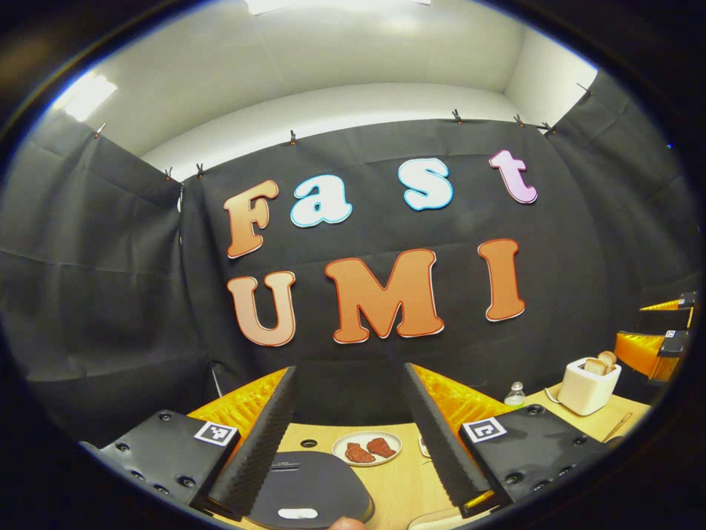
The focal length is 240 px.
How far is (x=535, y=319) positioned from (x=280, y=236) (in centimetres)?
101.2

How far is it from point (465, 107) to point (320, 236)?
1.56 metres

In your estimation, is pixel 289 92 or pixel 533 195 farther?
pixel 289 92

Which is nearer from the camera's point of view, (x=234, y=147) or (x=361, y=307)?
(x=361, y=307)

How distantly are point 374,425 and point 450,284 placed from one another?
0.62 meters

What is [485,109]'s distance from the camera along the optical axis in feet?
4.28

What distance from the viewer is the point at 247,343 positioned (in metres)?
0.91

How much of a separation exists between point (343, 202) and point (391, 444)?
0.90 metres

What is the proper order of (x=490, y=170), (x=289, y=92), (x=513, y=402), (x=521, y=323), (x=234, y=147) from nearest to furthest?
1. (x=513, y=402)
2. (x=521, y=323)
3. (x=490, y=170)
4. (x=234, y=147)
5. (x=289, y=92)

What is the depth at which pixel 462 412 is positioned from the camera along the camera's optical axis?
78 mm

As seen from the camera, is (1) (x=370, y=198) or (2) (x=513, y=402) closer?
(2) (x=513, y=402)

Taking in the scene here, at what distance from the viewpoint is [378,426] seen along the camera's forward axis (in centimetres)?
62.0

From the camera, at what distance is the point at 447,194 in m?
0.78

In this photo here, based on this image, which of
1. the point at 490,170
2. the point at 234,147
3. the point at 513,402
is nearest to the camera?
the point at 513,402

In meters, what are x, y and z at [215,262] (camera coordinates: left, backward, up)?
(0.630, -0.955, 0.013)

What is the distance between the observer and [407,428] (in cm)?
54.0

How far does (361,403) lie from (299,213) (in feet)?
2.72

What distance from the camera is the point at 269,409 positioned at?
85mm

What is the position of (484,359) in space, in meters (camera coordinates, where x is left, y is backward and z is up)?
(-0.438, -0.636, -0.352)

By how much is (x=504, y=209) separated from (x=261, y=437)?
937mm

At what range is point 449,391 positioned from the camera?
101 mm

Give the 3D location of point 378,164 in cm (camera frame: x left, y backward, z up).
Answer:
(-10.3, -86.7, 45.4)

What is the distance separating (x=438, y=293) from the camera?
2.335 ft
